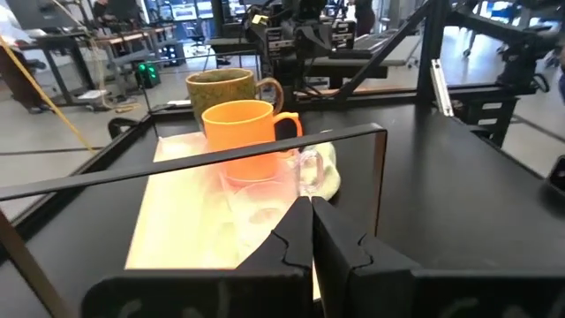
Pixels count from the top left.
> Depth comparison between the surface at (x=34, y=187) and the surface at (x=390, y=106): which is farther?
surface at (x=390, y=106)
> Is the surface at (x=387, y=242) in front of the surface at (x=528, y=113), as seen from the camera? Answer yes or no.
Yes.
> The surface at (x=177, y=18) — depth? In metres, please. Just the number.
4.91
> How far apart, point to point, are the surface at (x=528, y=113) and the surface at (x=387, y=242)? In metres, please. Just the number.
3.84
